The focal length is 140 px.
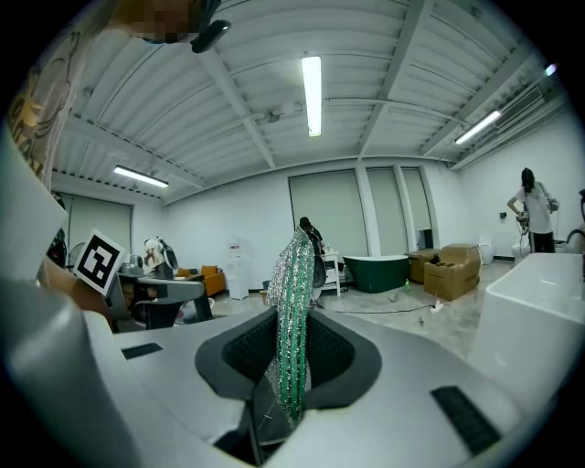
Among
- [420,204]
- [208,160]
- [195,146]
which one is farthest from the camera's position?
[420,204]

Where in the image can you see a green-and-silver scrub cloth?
[294,292]

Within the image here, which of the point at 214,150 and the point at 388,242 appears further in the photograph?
the point at 388,242

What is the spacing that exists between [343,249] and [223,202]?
303.5 cm

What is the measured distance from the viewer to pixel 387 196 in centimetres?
281.8

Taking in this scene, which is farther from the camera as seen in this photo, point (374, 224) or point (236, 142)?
point (374, 224)

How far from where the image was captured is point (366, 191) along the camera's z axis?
2756 millimetres

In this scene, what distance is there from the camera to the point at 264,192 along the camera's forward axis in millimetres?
3055

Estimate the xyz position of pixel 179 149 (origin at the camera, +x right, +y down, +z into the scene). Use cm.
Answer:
(-201.8, -158.6, 177.5)

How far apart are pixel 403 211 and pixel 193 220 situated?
5.310 metres

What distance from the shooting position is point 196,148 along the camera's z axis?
1.908 meters

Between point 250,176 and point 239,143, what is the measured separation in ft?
3.394

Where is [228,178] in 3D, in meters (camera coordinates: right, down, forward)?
(-1.515, -1.413, 2.925)

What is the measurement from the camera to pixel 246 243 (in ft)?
9.958

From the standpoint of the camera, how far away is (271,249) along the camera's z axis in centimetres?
299.3

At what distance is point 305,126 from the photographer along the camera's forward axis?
1.955 meters

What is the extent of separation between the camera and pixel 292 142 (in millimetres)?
2324

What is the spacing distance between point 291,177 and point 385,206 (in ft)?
7.577
